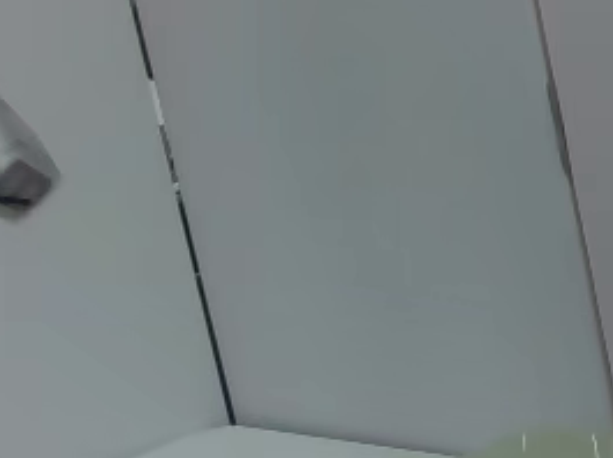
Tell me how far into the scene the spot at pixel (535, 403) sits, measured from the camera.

766 millimeters

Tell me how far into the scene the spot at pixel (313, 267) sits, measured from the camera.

904 millimeters

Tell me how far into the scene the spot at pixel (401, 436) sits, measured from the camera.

874 millimeters

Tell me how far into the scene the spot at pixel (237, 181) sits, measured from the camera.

952 millimeters

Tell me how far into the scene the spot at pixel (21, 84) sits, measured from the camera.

961 millimeters

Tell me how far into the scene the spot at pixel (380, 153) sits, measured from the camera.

819 millimeters

